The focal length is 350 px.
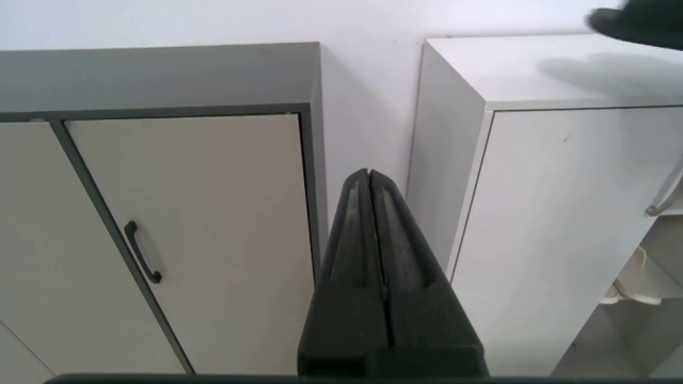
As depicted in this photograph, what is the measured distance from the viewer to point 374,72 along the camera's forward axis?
57.6 cm

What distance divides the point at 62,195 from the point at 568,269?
0.623 metres

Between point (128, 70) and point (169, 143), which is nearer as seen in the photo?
point (169, 143)

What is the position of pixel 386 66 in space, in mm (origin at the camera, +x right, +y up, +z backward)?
(78, 207, -571)

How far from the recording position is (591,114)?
33.7 centimetres

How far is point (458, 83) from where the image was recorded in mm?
400

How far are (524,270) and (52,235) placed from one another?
23.38 inches

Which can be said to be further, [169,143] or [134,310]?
[134,310]

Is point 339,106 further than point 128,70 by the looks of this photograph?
Yes

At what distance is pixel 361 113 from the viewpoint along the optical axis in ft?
2.029

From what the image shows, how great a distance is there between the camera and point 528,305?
0.528 metres

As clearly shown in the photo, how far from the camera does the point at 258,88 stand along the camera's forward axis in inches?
14.47

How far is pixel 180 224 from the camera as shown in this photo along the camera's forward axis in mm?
416

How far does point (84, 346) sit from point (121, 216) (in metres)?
0.328

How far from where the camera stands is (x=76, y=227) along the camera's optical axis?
0.424 metres

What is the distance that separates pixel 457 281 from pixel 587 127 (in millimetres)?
241

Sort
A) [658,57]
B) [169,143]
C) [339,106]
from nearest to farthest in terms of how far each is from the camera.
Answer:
[169,143] < [658,57] < [339,106]

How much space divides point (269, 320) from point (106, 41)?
483 millimetres

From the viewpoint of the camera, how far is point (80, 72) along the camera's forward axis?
0.445 m

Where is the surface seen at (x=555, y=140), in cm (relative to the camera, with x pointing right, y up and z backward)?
(21.5, 5.5, -35.2)

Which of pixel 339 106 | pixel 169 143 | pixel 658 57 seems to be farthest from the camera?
pixel 339 106

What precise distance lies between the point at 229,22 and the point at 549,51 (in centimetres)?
44.2

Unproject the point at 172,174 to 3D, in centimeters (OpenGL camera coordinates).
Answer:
(-17.2, 2.3, -37.4)
